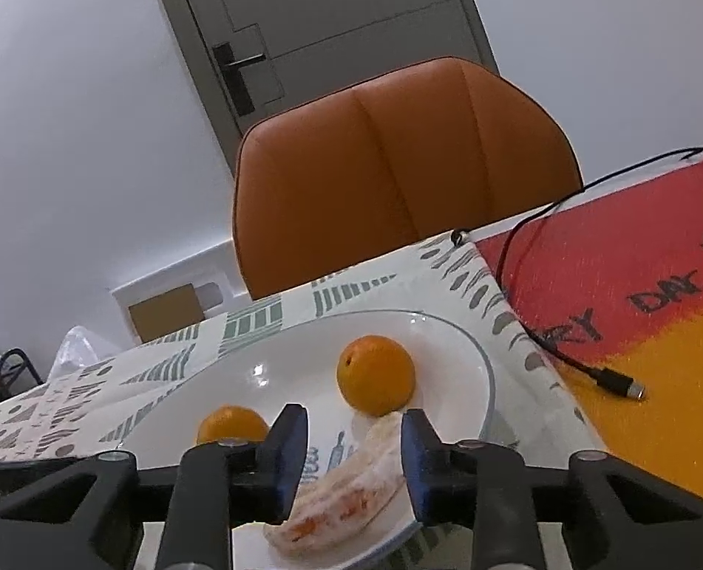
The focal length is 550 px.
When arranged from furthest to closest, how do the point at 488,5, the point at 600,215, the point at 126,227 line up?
1. the point at 126,227
2. the point at 488,5
3. the point at 600,215

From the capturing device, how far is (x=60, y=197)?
1.63m

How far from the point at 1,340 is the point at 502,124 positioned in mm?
1889

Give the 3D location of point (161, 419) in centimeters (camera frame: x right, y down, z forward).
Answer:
(-11.3, 8.0, 30.9)

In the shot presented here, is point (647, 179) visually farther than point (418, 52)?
No

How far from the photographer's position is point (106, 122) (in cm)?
156.6

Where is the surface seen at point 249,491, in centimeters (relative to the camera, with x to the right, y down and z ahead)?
(-1.8, 3.6, 9.0)

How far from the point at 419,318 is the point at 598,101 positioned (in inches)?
41.27

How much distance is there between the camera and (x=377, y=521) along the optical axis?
0.679 ft

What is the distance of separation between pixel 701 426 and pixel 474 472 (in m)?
0.17

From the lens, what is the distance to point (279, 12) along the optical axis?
1.50 metres

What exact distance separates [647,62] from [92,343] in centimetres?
169.1

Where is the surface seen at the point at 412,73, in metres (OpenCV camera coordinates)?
(0.092, -0.316, 0.780)

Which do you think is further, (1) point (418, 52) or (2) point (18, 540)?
(1) point (418, 52)

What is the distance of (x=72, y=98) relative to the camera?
5.006 ft

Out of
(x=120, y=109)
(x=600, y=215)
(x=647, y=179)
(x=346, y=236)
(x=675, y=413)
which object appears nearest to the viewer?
(x=675, y=413)

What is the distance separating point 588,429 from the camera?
8.04 inches

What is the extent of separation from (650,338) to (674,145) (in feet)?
2.65

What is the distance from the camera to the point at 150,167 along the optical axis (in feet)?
5.34

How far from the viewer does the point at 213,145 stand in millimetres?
1625

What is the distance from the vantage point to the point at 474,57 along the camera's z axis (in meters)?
1.59

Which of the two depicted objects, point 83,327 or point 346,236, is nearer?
point 346,236

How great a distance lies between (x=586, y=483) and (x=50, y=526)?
0.259 ft
